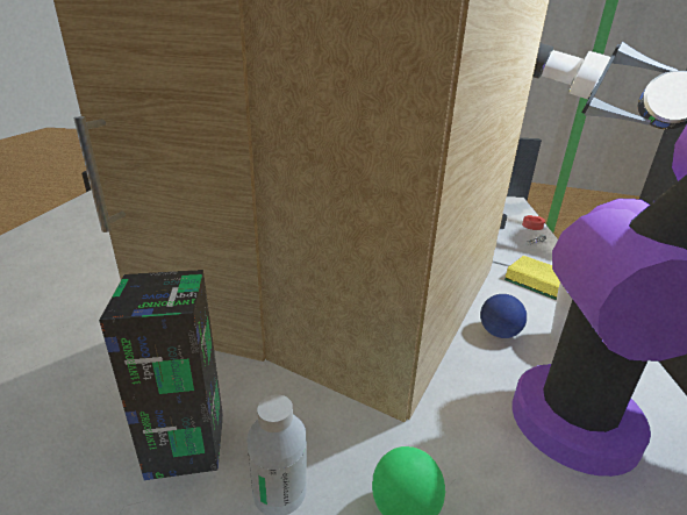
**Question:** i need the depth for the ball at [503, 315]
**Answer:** approximately 23.9 inches

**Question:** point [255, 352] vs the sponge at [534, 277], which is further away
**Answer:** the sponge at [534, 277]

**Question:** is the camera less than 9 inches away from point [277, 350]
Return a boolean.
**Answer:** false

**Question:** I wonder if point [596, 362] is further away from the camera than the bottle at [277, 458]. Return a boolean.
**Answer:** true

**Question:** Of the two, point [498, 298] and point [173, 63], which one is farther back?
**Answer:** point [498, 298]

